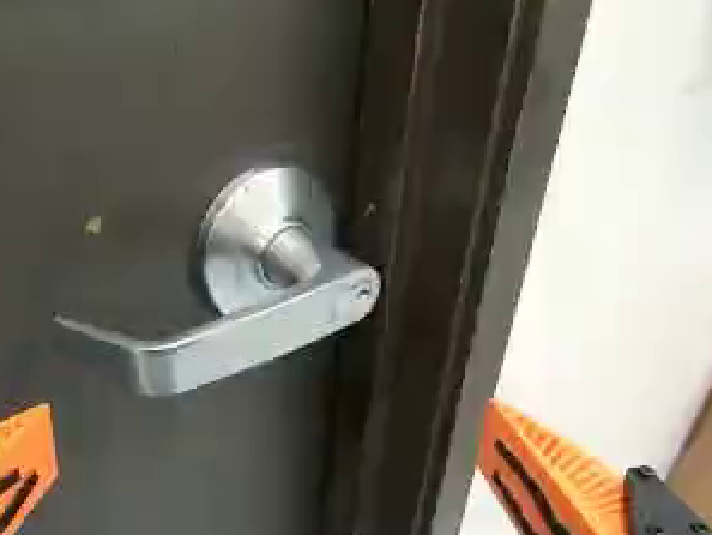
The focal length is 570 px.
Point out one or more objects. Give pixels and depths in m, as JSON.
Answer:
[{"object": "silver lever handle", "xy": [248, 332], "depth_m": 0.223}]

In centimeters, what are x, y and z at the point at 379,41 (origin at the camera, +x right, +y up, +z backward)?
(1.0, 11.4, -29.9)

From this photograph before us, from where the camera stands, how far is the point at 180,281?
0.898 ft

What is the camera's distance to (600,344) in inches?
20.11

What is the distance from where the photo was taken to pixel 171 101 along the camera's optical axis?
239 mm

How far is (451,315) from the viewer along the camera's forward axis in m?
0.322

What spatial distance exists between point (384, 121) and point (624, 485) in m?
0.217

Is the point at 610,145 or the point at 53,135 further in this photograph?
the point at 610,145

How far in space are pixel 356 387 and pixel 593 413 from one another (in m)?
0.300

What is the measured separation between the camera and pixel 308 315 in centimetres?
24.4

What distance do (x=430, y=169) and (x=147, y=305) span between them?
0.159 meters

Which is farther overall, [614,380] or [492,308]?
[614,380]

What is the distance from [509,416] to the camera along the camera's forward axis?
0.177m

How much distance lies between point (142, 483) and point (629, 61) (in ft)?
1.181

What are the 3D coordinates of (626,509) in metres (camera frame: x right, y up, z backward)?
(0.058, -0.053, -0.135)

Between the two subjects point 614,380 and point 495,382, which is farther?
point 614,380

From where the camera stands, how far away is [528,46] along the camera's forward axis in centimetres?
26.2

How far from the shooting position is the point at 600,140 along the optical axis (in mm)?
365
